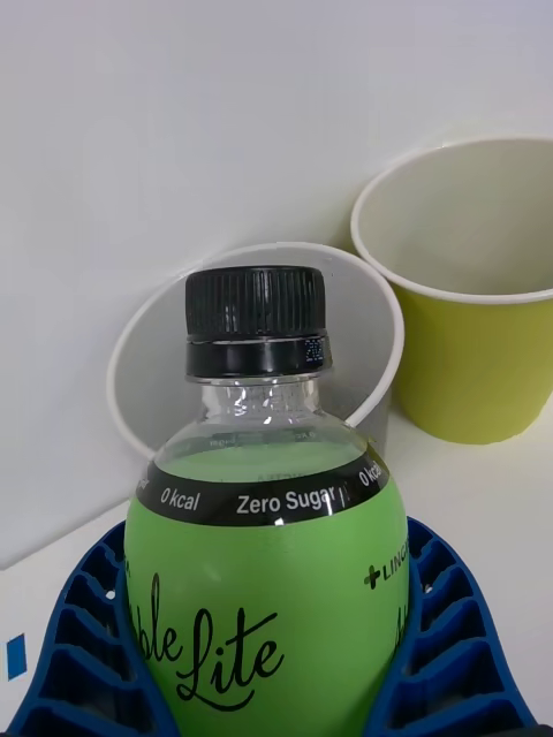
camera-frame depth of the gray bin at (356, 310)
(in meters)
0.357 m.
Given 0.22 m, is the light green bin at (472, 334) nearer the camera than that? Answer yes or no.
No.
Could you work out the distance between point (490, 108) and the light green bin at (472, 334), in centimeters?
24.3 cm.
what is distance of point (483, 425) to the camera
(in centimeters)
42.8 cm.
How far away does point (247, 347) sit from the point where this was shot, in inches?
3.7 in.
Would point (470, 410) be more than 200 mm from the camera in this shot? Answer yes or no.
Yes.
